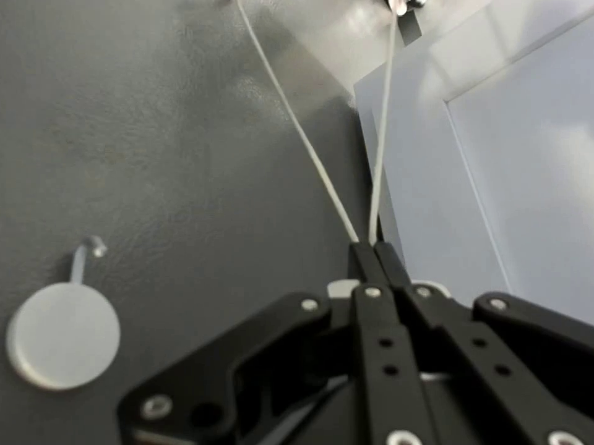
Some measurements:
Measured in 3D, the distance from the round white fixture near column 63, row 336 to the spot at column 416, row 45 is 34 cm.
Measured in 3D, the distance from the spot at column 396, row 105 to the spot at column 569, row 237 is 17 cm.
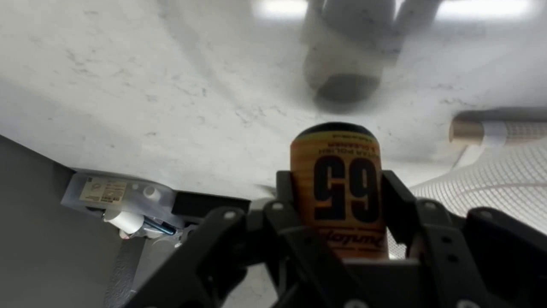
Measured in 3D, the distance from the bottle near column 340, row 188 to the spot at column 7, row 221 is 43 cm.
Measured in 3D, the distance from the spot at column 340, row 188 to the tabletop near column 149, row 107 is 16 cm.
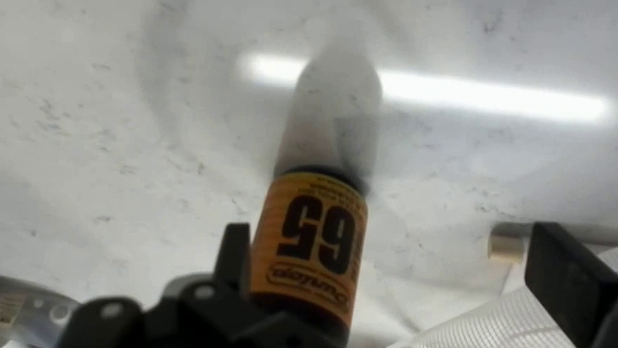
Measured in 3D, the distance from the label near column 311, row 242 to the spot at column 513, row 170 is 9 cm.
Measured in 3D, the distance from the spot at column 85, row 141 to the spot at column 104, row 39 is 8 cm.
